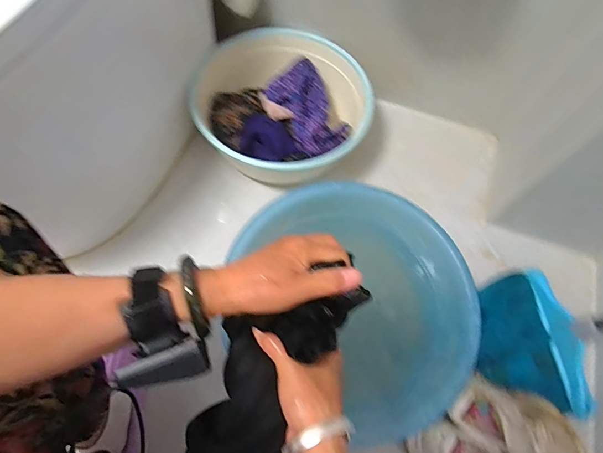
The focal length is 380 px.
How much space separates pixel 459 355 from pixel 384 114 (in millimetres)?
568

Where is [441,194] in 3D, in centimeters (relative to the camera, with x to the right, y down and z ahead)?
(32.1, -7.4, 87.1)

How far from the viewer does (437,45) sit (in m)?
0.792

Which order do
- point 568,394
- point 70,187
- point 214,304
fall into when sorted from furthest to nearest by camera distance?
point 70,187 > point 568,394 > point 214,304

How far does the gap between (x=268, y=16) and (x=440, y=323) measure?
0.696 metres

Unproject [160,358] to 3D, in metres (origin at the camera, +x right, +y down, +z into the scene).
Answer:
(-0.115, 0.108, 0.309)

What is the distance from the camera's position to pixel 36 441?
0.337m

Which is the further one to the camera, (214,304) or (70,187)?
(70,187)

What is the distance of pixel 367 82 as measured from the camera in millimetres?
780

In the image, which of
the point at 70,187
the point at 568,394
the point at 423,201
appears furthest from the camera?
the point at 423,201

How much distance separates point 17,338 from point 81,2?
40.8cm

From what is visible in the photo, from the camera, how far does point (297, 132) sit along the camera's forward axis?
2.690 feet

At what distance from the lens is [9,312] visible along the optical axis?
253 millimetres

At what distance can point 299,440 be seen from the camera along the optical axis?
0.293 m

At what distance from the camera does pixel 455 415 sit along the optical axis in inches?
21.45

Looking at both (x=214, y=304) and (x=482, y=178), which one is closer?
(x=214, y=304)

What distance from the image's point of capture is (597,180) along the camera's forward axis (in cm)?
77.9

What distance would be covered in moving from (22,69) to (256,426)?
450mm

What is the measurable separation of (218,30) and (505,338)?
80.3 centimetres

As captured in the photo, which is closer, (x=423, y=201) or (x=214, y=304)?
(x=214, y=304)

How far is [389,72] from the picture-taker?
0.872 metres

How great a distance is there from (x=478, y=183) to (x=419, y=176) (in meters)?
0.138

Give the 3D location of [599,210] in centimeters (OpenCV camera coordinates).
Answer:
(61.7, -3.4, 78.4)
